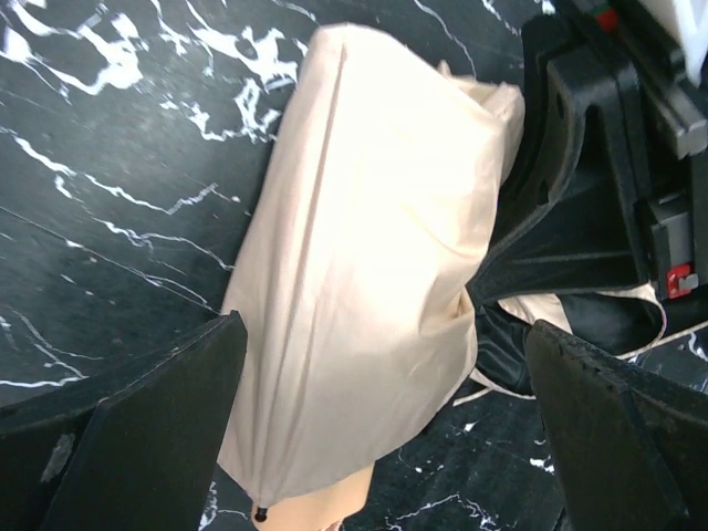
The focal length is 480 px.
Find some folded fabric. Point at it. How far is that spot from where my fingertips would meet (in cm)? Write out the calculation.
Where the fingertips would meet: pixel (382, 327), depth: about 14.9 cm
Folded fabric: pixel (362, 254), depth: about 14.0 cm
Ahead = object depth - fingertip depth = 14.0 - 14.9 = -0.9 cm
Right of the fingertips: about -0.6 cm
Down from the fingertips: about -2.2 cm
Total distance = sqrt(ahead^2 + right^2 + down^2) = sqrt((-0.9)^2 + (-0.6)^2 + (-2.2)^2) = 2.5 cm
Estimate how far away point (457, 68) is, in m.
0.223
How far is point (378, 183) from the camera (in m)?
0.140
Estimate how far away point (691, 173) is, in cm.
13.0
